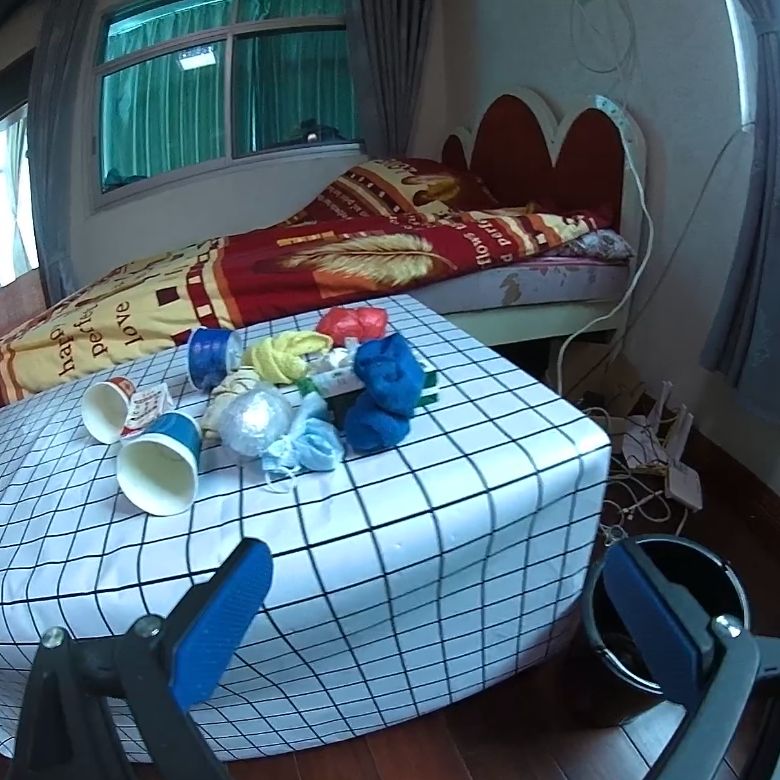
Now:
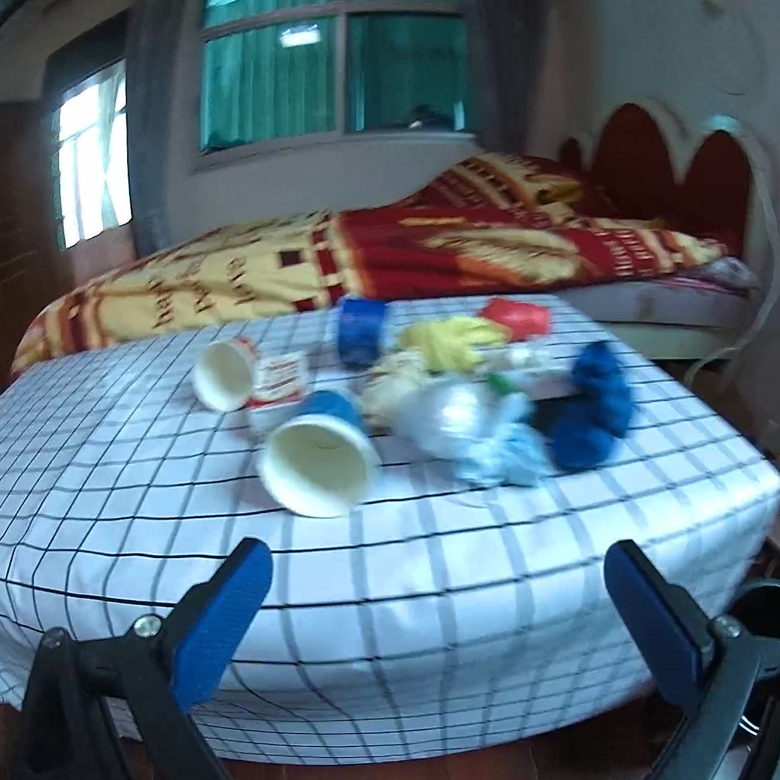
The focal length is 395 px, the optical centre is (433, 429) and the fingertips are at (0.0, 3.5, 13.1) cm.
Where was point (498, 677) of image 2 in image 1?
[355, 648]
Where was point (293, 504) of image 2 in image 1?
[147, 507]
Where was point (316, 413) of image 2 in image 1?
[150, 432]
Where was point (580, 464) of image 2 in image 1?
[372, 446]
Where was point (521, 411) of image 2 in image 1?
[313, 408]
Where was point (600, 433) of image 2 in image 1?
[382, 416]
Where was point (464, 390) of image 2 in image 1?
[260, 397]
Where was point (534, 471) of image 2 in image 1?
[328, 458]
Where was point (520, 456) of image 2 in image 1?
[315, 446]
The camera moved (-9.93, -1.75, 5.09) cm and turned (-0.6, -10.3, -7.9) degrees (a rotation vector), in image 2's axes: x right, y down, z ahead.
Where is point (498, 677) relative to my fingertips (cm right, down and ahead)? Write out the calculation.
Same point in image 1: (355, 648)
Lens distortion: too large to triangulate
Estimated depth ~ 27.1 cm
Right of the camera ~ 5.2 cm
Down from the camera ~ 20.1 cm
Offset = (right, down, depth) - fingertips = (5.2, 20.1, 27.1) - (0.0, 3.5, 13.1) = (5.2, 16.6, 14.0) cm
Would the fingertips close on that exact spot? no
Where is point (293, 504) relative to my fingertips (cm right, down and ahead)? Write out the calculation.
Same point in image 1: (147, 507)
Lens distortion: too large to triangulate
Estimated depth ~ 23.9 cm
Right of the camera ~ -9.0 cm
Down from the camera ~ 4.8 cm
Offset = (right, down, depth) - fingertips = (-9.0, 4.8, 23.9) - (0.0, 3.5, 13.1) = (-9.0, 1.3, 10.8) cm
Would the fingertips close on that exact spot? no
